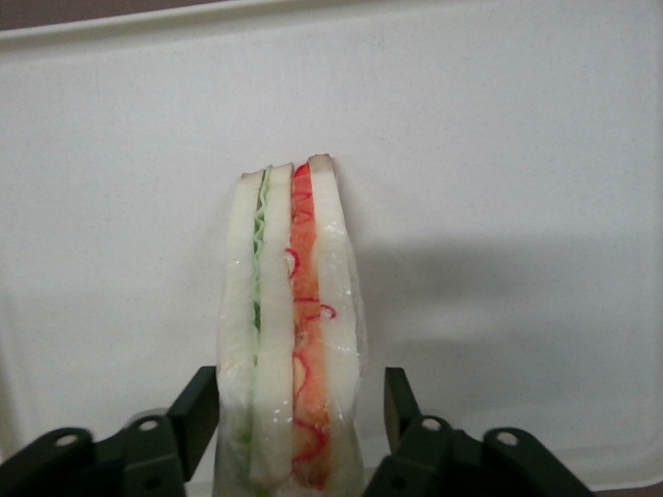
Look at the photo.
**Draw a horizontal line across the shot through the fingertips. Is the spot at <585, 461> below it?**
Yes

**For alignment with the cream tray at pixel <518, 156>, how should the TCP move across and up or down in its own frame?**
10.6 centimeters right and 9.4 centimeters up

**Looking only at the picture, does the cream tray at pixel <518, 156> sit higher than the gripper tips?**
Yes

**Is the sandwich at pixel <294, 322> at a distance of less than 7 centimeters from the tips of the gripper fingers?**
Yes

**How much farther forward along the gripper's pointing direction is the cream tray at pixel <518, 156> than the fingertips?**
~5.5 centimeters

